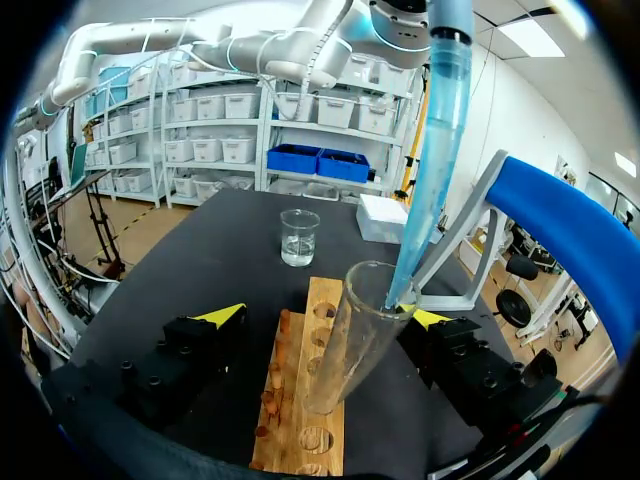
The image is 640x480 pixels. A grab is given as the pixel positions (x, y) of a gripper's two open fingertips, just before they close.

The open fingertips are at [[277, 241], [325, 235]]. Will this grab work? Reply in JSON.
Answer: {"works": true}

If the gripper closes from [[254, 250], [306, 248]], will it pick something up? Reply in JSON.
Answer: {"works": false, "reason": "slips"}

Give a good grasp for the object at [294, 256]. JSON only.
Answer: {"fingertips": [[273, 231], [323, 236]]}

